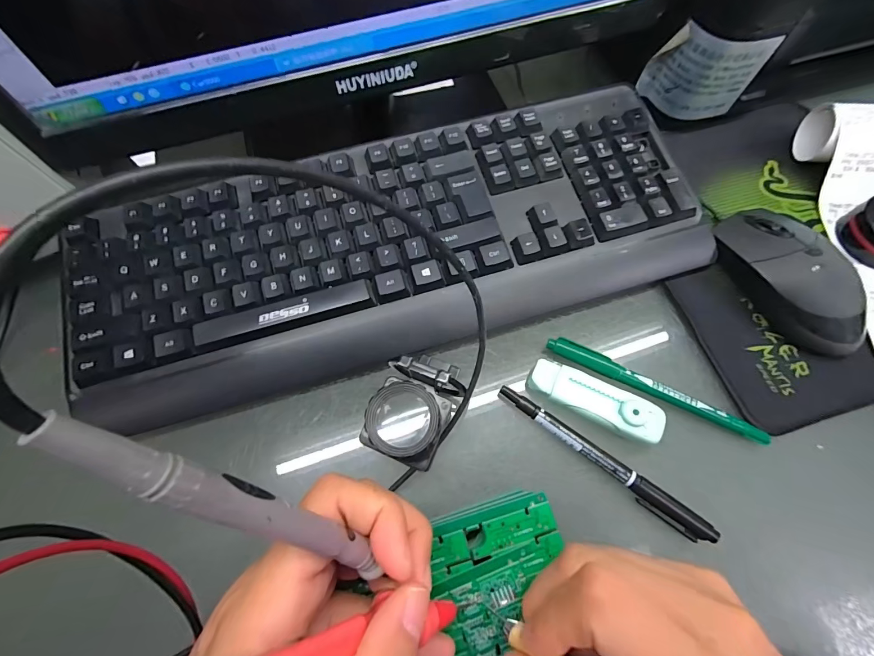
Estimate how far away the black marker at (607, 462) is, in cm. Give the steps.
Opposite edges: (500, 389), (715, 542)
True size across the view ~ 16.1 cm
Size in pixels = sqrt((715 - 500)**2 + (542 - 389)**2) = 264 px
Focal length ~ 370 px
Distance = focal length * true size / size in pixels = 370 * 16.1 / 264 = 22.6 cm
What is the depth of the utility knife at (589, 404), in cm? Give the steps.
Opposite edges: (530, 371), (664, 430)
True size across the view ~ 9.3 cm
Size in pixels = sqrt((664 - 530)**2 + (430 - 371)**2) = 146 px
Distance = focal length * true size / size in pixels = 370 * 9.3 / 146 = 23.6 cm
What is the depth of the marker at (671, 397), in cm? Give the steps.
Opposite edges: (548, 341), (770, 438)
True size across the view ~ 15.7 cm
Size in pixels = sqrt((770 - 548)**2 + (438 - 341)**2) = 242 px
Distance = focal length * true size / size in pixels = 370 * 15.7 / 242 = 24.0 cm
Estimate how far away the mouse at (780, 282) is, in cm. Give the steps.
Opposite edges: (737, 213), (852, 353)
True size across the view ~ 12.4 cm
Size in pixels = sqrt((852 - 737)**2 + (353 - 213)**2) = 181 px
Distance = focal length * true size / size in pixels = 370 * 12.4 / 181 = 25.3 cm
